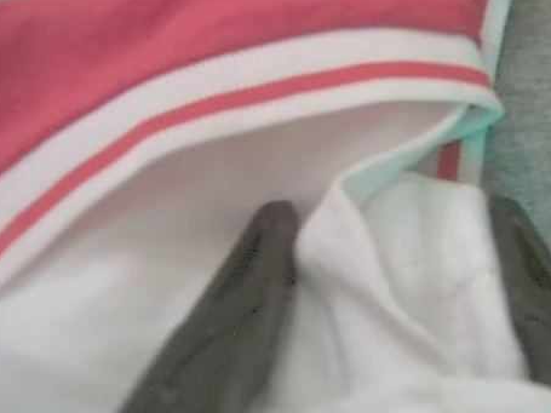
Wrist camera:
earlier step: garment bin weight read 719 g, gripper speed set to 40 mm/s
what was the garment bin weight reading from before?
the garment bin weight read 719 g.

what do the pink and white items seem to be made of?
some kind of fabric

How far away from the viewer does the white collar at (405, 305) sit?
~3.4 inches.

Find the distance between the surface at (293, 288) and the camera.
~3.7 inches.

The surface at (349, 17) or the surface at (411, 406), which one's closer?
The surface at (411, 406).

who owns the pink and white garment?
can't tell from the photo

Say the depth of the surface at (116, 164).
~3.8 inches.

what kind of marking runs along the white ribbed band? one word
stripe

